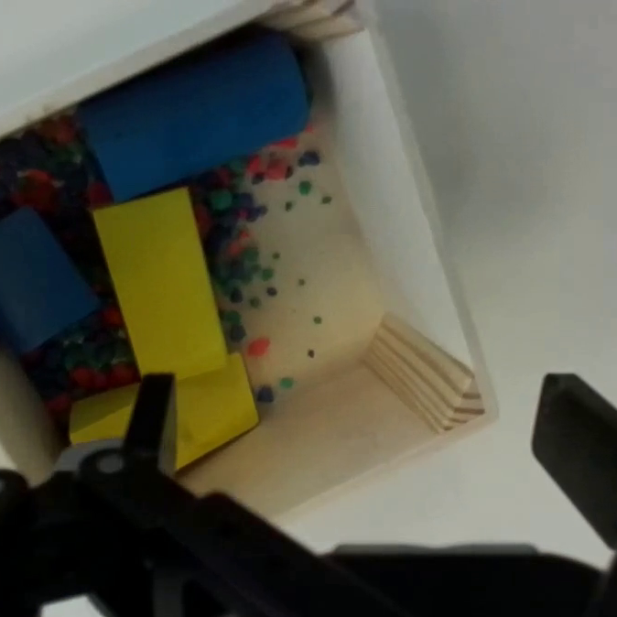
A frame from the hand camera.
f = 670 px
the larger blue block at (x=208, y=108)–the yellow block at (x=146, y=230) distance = 3.9 cm.
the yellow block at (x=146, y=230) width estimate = 2.8 cm.
